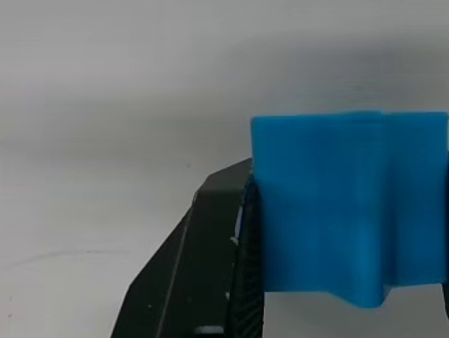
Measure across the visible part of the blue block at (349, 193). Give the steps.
True size ≈ 2.9 cm
Edge pixels: (349, 112), (349, 303)
Size in the image = 303 − 112 = 191 px
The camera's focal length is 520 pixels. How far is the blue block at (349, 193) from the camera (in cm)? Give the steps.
Distance = focal length × true size ÷ size in the image = 520 × 2.9 ÷ 191 = 7.9 cm
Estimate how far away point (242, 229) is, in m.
0.071
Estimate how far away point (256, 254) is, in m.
0.078
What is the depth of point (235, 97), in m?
0.099
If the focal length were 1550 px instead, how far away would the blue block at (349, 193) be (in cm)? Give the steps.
Distance = focal length × true size ÷ size in the image = 1550 × 2.9 ÷ 191 = 23.5 cm
